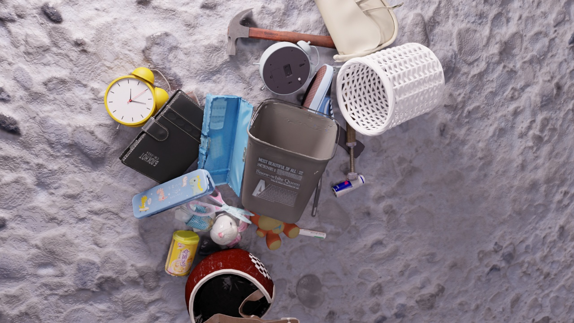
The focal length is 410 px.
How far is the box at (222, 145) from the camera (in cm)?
97.3
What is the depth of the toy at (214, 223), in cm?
104.1
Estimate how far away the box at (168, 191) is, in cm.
97.4
